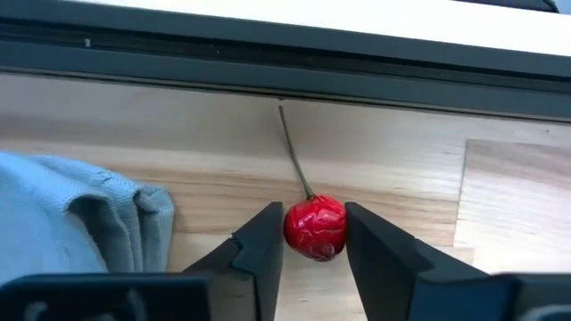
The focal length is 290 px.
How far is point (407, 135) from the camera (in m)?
0.112
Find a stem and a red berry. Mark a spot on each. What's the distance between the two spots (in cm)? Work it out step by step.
Stem: at (310, 194), depth ≈ 11.0 cm
Red berry: at (316, 218), depth ≈ 9.6 cm
Gap in the image plane ≈ 0.6 cm
Depth gap = 11.0 - 9.6 = 1.4 cm
Straight-line distance = √(gap in the image plane² + depth gap²) = √(0.6² + 1.4²) = 1.5 cm
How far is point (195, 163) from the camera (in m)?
0.106
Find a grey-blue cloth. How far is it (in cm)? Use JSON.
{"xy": [86, 218], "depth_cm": 7.2}
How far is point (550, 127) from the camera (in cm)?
11.6
